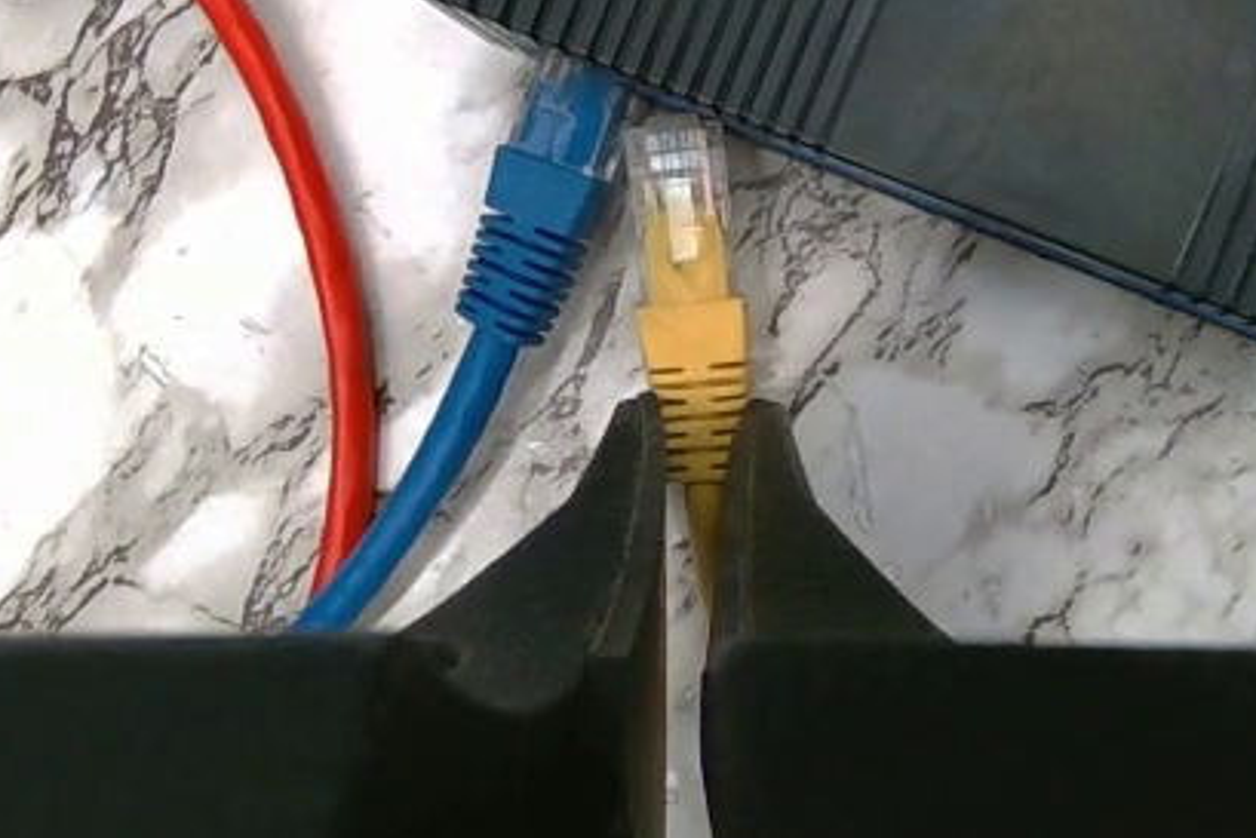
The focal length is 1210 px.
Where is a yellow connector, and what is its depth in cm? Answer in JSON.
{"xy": [689, 311], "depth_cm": 14.2}
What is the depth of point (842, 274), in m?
0.154
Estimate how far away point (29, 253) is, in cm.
17.2
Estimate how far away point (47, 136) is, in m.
0.172
